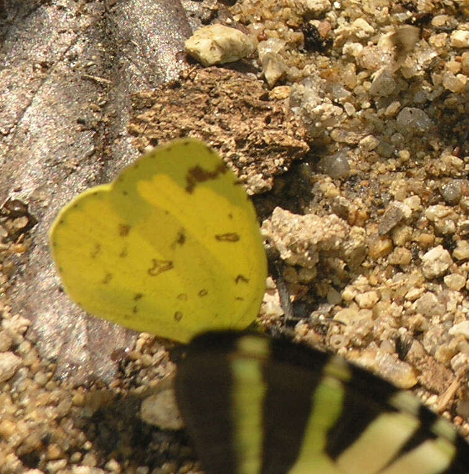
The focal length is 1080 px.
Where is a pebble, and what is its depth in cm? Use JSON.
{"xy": [219, 44], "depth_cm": 14.2}
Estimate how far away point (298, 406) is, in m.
0.11
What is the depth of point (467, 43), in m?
0.15
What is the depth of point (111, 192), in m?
0.11
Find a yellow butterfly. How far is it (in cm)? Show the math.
Pixel: (165, 245)
Edge pixels: (50, 241), (264, 252)
Size in pixels = sqrt((264 - 50)^2 + (252 - 241)^2) = 214 px
Physical size ≈ 2.2 cm
Depth = focal length * physical size / size in pixels = 1080 * 2.2 / 214 = 11.1 cm
